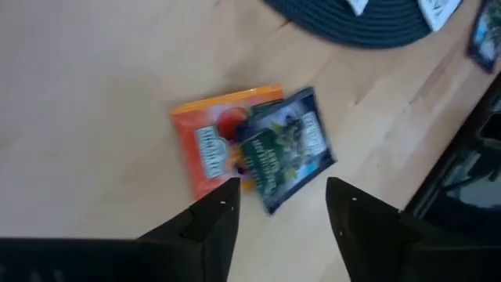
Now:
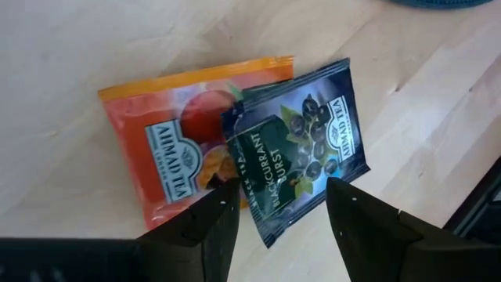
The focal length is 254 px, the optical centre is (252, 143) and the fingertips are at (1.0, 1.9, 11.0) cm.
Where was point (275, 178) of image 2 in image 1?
[271, 168]
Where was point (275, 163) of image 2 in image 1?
[271, 158]
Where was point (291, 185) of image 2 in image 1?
[282, 173]
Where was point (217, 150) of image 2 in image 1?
[237, 145]
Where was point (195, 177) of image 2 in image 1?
[224, 162]
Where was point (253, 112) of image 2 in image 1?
[254, 126]
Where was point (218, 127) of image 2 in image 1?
[236, 132]
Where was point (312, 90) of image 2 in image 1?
[291, 109]
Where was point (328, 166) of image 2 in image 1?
[306, 159]
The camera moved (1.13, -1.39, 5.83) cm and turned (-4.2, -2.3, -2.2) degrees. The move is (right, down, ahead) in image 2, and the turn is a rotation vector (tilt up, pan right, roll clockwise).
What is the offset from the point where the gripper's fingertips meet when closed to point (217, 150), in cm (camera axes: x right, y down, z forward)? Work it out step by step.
In image 1: (237, 145)
Lens distortion: small
With the camera's turn undone = (237, 145) rotated by (4.2, 2.3, 2.2) degrees = (247, 126)
Shift in x = 247 − 217 = 30 px
Pixels from centre = 247 − 252 = -5 px
Depth = (focal length × move right − pixels from centre × move ahead) / shift = (254 × 1.13 − (-5) × 5.83) / 30 = (287.02 − (-29.15)) / 30 = 316.17 / 30 = 10.5 cm
Right of the camera = (x − centre x) × depth / focal length = (217 − 252) × 10.5 / 254 = -1.4 cm
Down from the camera = (y − centre y) × depth / focal length = (150 − 143) × 10.5 / 254 = 0.3 cm
From the fingertips = (right, down, depth) − fingertips = (-1.4, 0.3, 10.5) − (1.0, 1.9, 11.0) = (-2.4, -1.6, -0.5) cm
Between the fingers? maybe
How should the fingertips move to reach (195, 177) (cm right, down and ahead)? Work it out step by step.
In image 1: (224, 162)
Lens distortion: small
With the camera's turn undone = (224, 162) rotated by (4.2, 2.3, 2.2) degrees = (234, 142)
Shift in x = 234 − 195 = 39 px
Pixels from centre = 234 − 252 = -18 px
Depth = (focal length × move right − pixels from centre × move ahead) / shift = (254 × 1.13 − (-18) × 5.83) / 39 = (287.02 − (-104.94)) / 39 = 391.96 / 39 = 10.1 cm
Right of the camera = (x − centre x) × depth / focal length = (195 − 252) × 10.1 / 254 = -2.3 cm
Down from the camera = (y − centre y) × depth / focal length = (177 − 143) × 10.1 / 254 = 1.4 cm
From the fingertips = (right, down, depth) − fingertips = (-2.3, 1.4, 10.1) − (1.0, 1.9, 11.0) = (-3.3, -0.5, -0.9) cm
Between the fingers? maybe
